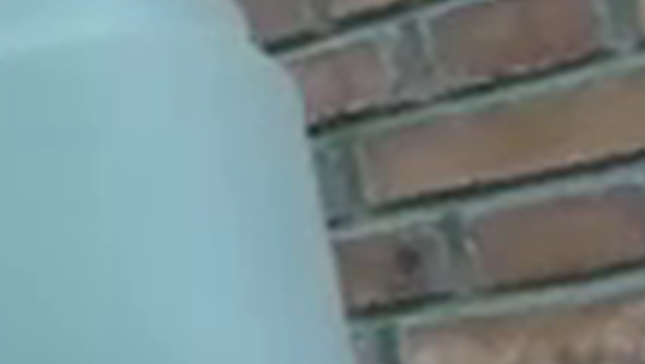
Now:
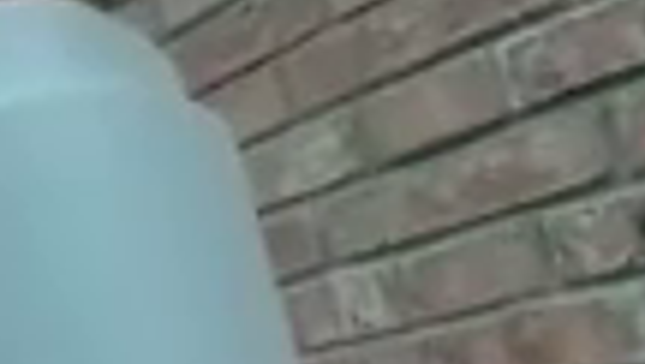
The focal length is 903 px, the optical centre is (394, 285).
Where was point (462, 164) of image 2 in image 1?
hidden
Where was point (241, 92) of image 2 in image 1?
out of view
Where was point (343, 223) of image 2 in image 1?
out of view
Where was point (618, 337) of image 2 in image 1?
out of view
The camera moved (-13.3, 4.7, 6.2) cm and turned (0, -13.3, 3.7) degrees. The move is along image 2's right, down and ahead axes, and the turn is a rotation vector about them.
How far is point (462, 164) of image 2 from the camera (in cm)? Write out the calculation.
Same point in image 1: hidden, so can't triangulate
Depth by eye ≈ 61.2 cm
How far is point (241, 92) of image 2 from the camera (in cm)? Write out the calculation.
Same point in image 1: out of view, so can't triangulate
Depth by eye ≈ 71.8 cm
